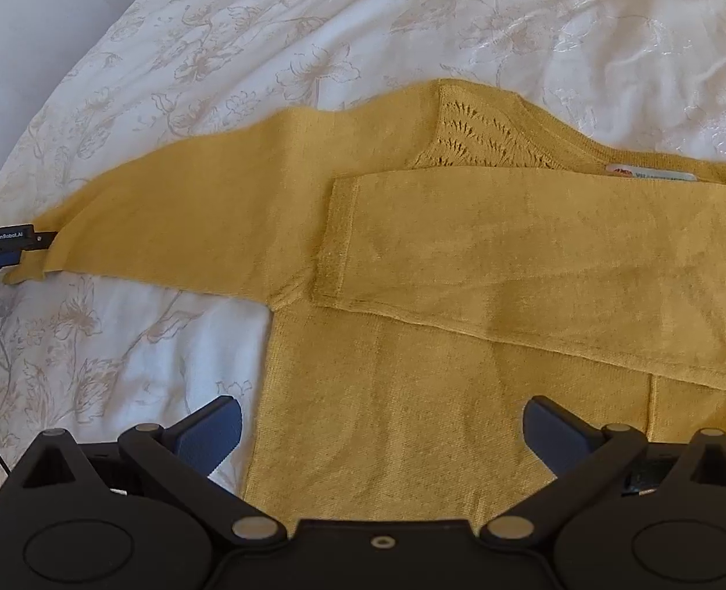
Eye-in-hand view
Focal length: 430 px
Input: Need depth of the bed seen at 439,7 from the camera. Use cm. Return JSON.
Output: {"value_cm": 30.8}
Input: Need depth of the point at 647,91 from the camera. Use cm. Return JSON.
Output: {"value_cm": 22.5}
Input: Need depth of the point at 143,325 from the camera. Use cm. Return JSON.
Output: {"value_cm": 28.6}
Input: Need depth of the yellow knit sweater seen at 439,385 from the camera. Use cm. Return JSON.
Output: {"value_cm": 20.9}
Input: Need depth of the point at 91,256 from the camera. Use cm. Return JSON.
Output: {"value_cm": 33.0}
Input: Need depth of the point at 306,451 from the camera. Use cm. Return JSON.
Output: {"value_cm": 21.9}
